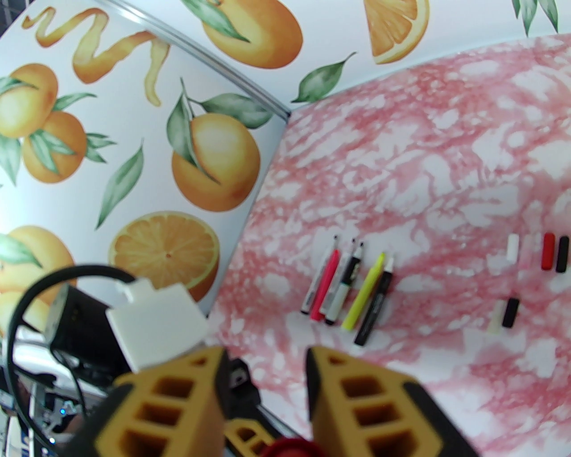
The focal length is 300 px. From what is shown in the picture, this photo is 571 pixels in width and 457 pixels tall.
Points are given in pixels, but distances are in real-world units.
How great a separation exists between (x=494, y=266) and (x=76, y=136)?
2.774 feet

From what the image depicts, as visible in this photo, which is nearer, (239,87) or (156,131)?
(156,131)

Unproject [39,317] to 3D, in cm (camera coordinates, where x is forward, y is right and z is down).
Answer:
(54.3, -58.7, 26.3)

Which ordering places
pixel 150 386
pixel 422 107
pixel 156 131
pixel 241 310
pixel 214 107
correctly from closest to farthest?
pixel 150 386, pixel 422 107, pixel 241 310, pixel 156 131, pixel 214 107

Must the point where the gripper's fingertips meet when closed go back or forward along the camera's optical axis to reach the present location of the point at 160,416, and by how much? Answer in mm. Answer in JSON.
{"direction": "back", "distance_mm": 31}

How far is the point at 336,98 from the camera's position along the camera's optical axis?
0.69m

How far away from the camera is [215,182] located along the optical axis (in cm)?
81.3

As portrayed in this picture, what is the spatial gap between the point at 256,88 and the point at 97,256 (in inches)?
25.72

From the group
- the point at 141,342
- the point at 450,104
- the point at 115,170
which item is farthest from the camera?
the point at 115,170

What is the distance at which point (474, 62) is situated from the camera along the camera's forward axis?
371 millimetres

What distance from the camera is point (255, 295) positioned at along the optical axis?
1.944 ft

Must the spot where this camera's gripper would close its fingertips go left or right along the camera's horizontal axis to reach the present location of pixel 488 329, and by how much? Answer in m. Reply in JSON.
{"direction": "right", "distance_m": 0.234}

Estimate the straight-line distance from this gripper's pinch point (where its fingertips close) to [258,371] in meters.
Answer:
0.45

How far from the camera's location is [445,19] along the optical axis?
1.234 feet

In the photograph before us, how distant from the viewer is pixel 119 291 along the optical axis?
666mm

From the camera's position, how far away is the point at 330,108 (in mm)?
691

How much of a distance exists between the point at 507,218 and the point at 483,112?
0.18 meters

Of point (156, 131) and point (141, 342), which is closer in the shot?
point (141, 342)

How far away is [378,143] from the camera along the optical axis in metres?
0.51

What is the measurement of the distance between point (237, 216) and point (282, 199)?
8.37 inches

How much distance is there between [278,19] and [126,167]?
510 mm

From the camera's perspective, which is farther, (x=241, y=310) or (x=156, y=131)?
(x=156, y=131)

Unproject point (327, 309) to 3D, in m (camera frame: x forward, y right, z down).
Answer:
(0.416, 0.087, 0.138)

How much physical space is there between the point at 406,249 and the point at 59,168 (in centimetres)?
74.2

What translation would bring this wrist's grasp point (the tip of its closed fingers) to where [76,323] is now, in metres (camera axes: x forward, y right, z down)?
(0.074, -0.137, 0.027)

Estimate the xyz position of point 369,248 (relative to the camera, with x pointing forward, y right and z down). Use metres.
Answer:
(0.424, 0.151, 0.049)

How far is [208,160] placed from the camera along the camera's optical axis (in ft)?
2.63
